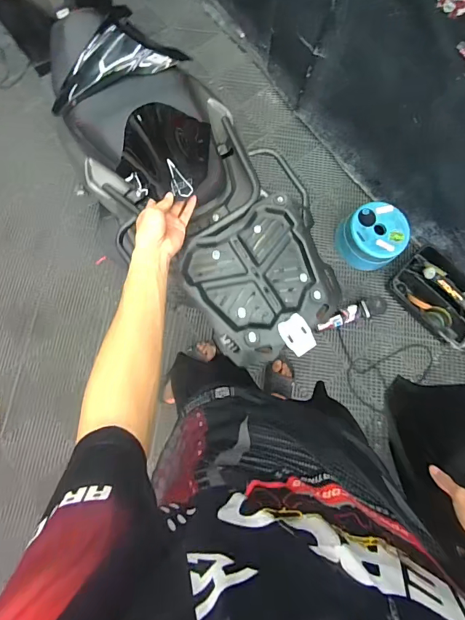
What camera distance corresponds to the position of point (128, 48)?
2.638 feet

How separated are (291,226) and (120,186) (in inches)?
15.36

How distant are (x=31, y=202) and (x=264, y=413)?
4.747 feet

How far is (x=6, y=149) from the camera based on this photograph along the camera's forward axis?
1.474 meters

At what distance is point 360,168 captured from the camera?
1.514m

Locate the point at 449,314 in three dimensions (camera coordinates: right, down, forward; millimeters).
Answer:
(844, -16, 1496)

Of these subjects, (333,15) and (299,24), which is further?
(299,24)

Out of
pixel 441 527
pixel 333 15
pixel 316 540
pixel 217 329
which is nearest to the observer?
pixel 316 540

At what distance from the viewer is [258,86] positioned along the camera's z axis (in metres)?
1.627

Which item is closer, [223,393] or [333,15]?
[223,393]

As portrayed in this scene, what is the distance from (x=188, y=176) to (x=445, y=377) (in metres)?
1.391

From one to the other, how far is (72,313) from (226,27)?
1565 mm

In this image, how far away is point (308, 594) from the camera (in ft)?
0.918

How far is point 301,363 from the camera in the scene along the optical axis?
155.7cm

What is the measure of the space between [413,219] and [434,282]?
0.275 meters

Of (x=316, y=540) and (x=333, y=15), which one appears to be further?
(x=333, y=15)

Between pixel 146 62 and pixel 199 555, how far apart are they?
930 millimetres

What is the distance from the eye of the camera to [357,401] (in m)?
1.559

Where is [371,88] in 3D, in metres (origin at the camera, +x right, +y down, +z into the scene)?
(0.485, -0.773, 1.143)

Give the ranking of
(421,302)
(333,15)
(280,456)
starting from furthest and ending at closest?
(421,302)
(333,15)
(280,456)

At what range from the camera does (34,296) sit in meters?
1.556

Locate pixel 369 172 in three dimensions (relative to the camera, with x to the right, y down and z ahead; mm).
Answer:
(586, -601, 1486)

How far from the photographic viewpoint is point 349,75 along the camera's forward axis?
3.834 feet
